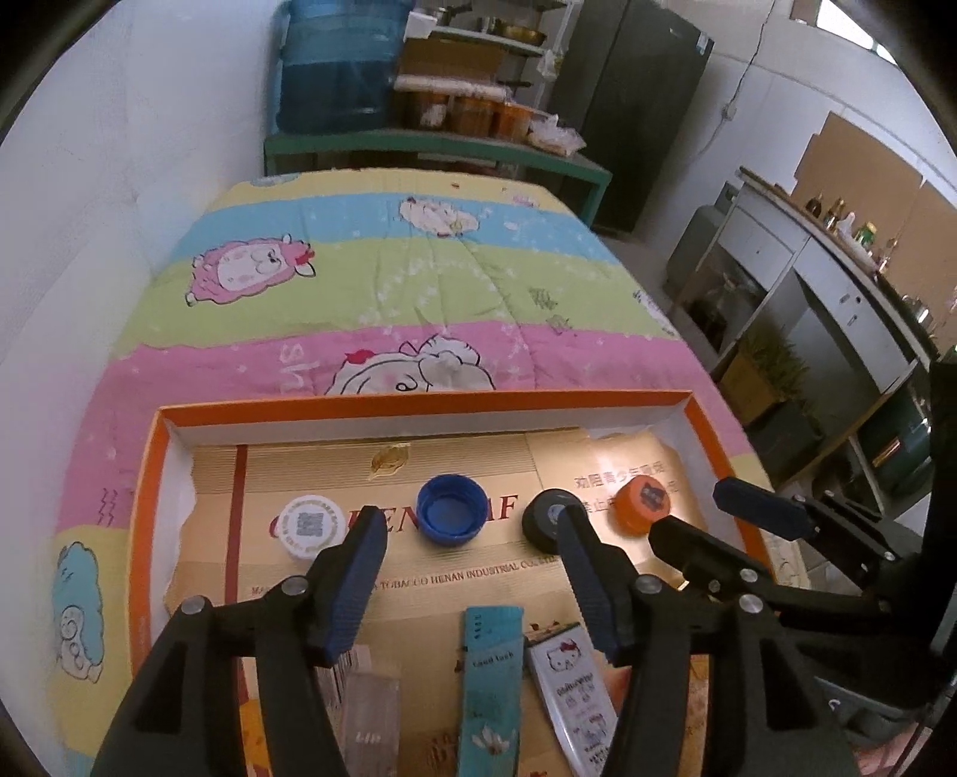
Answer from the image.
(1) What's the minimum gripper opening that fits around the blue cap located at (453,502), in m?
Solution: 0.030 metres.
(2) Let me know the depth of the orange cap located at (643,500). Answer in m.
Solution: 0.172 metres.
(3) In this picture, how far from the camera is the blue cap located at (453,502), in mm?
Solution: 158 millimetres.
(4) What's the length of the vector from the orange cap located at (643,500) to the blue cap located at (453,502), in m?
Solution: 0.097 metres.
